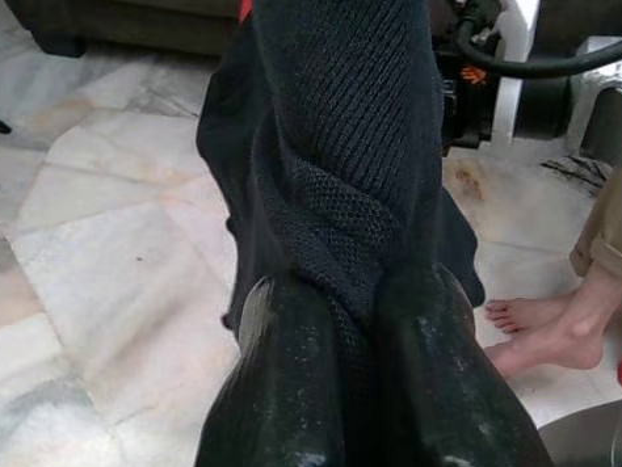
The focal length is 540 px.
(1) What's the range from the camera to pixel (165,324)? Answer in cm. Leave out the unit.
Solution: 99.7
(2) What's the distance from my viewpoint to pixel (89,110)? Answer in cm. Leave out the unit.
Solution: 139.3
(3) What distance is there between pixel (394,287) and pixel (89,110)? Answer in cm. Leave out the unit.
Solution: 147.8
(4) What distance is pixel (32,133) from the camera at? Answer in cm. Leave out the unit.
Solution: 133.3
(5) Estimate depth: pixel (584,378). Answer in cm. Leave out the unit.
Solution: 96.8
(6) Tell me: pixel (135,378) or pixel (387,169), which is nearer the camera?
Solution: pixel (387,169)
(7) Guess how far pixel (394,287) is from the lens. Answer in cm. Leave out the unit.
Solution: 7.5
